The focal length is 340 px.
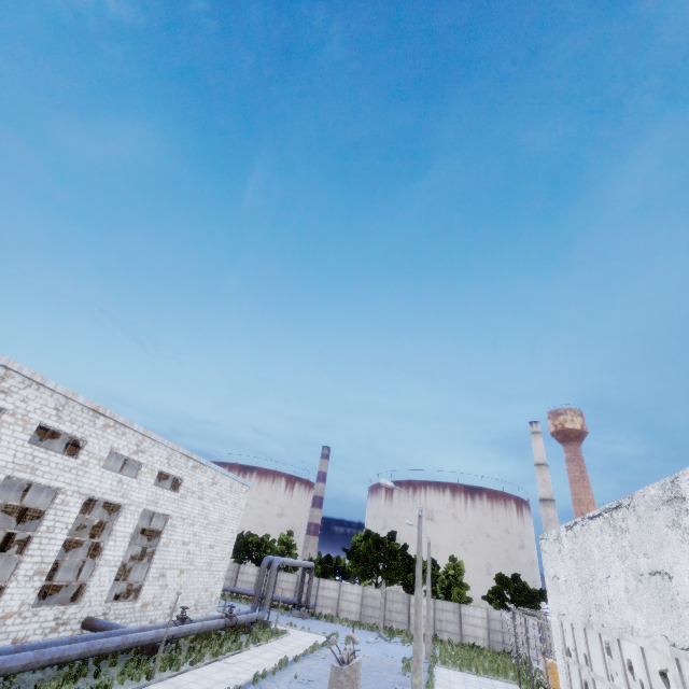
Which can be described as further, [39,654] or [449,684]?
[449,684]

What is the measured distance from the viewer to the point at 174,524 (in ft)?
84.2

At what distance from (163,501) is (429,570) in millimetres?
24217

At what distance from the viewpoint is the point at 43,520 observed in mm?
17266

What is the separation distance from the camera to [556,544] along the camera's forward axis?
13453 mm

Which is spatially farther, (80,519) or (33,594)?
(80,519)

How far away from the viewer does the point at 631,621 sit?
26.8 ft

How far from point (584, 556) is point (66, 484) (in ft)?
77.0

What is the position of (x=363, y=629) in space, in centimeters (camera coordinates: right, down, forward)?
(206, 3115, 3769)

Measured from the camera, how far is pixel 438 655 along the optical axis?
103ft

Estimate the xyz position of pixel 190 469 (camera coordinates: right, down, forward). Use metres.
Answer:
(-12.23, 9.93, 27.27)

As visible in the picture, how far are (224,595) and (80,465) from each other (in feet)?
119

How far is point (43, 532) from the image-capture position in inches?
676

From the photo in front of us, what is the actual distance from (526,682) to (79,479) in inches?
1325

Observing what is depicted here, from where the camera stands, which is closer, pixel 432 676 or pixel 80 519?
pixel 432 676

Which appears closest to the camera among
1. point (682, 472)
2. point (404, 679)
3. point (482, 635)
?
point (682, 472)

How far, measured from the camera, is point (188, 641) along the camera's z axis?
2289 centimetres

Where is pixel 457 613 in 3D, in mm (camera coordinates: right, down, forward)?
(13032, 31114, 39906)

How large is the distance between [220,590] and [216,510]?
7.32 meters

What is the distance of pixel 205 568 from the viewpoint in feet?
94.9

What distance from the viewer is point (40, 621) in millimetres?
17000

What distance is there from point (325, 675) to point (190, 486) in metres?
15.5

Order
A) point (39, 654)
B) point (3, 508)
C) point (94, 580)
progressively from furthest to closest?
point (3, 508)
point (94, 580)
point (39, 654)
